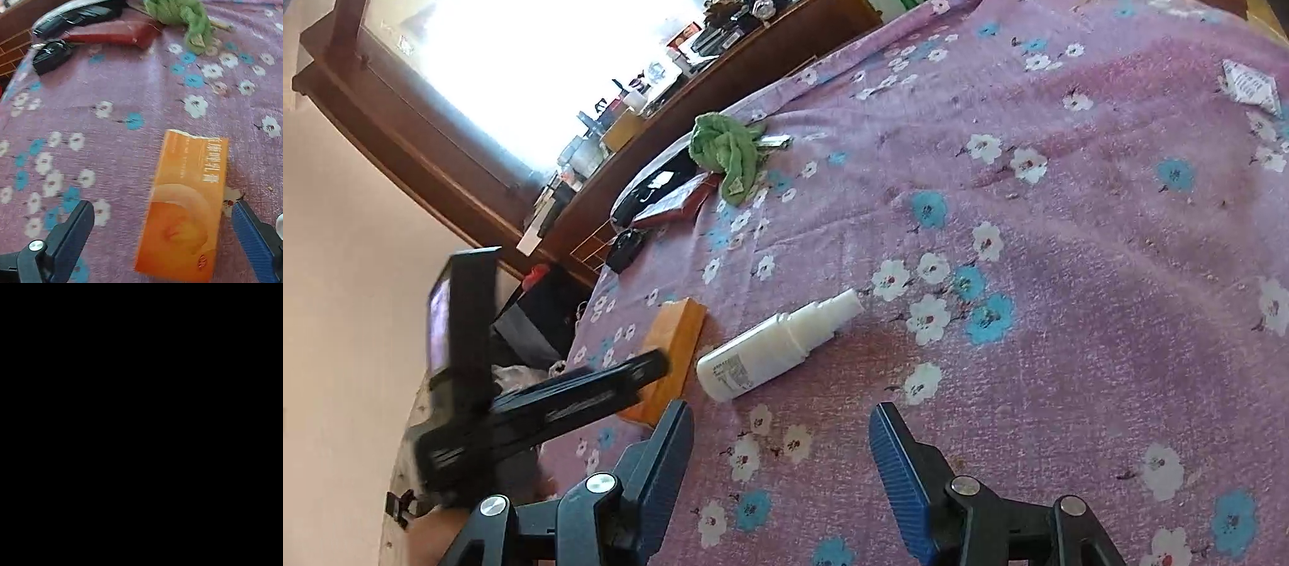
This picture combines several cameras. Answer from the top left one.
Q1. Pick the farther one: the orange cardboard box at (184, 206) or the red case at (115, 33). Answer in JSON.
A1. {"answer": "red case"}

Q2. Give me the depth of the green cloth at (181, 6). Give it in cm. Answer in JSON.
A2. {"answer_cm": 23.2}

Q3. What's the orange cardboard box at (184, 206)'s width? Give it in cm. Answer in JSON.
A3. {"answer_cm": 4.6}

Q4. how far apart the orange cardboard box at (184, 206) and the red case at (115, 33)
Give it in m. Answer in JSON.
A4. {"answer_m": 0.245}

